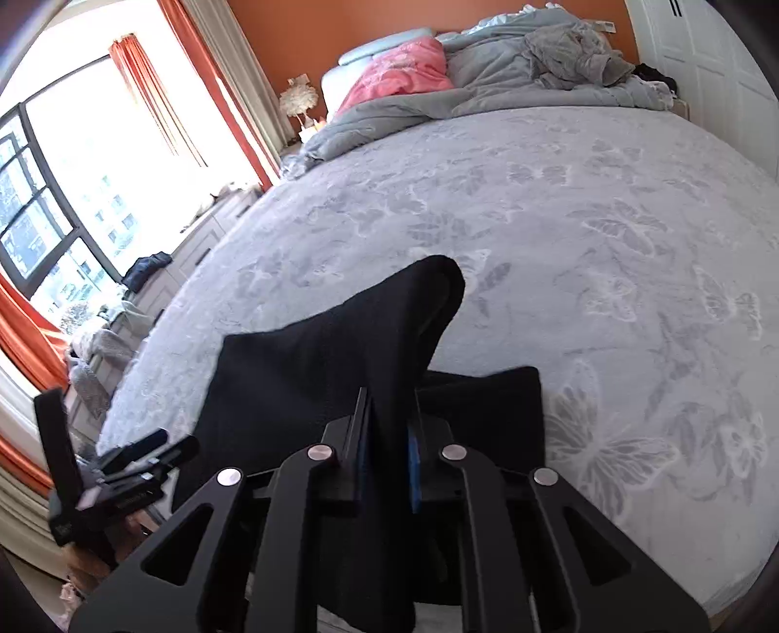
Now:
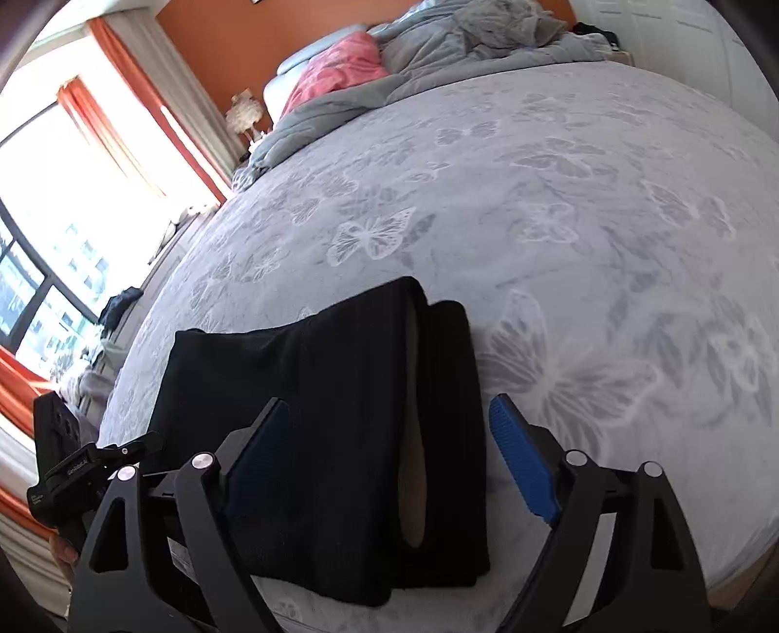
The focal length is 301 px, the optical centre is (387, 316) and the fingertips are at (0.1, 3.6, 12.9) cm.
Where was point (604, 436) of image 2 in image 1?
[628, 497]
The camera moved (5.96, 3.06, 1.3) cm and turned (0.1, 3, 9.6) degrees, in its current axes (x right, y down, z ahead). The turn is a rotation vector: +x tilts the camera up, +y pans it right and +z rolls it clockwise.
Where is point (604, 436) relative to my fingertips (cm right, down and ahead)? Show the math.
Same point in image 1: (628, 497)
Lens distortion: too large to triangulate
Depth ≈ 12.2 cm
Right of the camera ≈ 11.8 cm
Down from the camera ≈ 6.5 cm
From the fingertips = (right, down, depth) - fingertips = (11.8, 6.5, 12.2) - (0.1, 3.6, 12.9) = (11.7, 2.9, -0.7) cm
Between the fingers? no
